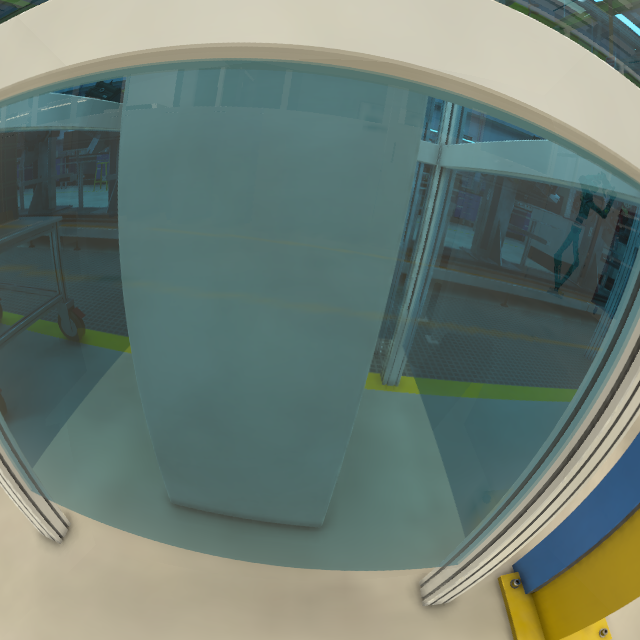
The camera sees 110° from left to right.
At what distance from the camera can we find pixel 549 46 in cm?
12.5

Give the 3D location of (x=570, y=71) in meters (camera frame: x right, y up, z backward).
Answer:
(0.166, 0.165, -0.130)

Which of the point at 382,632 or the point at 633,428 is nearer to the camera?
the point at 382,632

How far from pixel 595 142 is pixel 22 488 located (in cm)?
96.8

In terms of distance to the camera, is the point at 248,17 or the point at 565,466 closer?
the point at 248,17

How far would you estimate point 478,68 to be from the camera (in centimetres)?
14.0

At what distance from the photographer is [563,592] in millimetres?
426

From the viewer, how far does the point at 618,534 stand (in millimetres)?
362

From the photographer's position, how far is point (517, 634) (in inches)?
16.69

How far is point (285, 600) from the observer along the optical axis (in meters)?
0.54

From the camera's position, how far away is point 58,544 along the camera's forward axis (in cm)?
49.6

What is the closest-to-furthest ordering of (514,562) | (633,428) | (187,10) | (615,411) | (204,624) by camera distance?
(187,10)
(615,411)
(204,624)
(514,562)
(633,428)

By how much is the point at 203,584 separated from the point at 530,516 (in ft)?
2.18

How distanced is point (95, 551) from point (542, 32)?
107.8cm

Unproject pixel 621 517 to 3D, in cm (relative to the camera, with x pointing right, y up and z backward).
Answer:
(57.4, -37.6, -36.2)

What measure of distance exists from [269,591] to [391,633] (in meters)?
0.29

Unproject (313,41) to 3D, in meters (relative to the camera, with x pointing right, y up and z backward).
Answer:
(-0.004, 0.155, -0.139)

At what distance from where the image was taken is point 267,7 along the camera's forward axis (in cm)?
12.8

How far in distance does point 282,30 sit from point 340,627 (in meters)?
0.90

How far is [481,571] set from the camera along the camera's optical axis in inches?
17.43

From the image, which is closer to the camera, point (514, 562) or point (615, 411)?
point (615, 411)

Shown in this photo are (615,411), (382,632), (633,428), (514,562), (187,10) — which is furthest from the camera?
(633,428)

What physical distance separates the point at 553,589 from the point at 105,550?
3.514ft
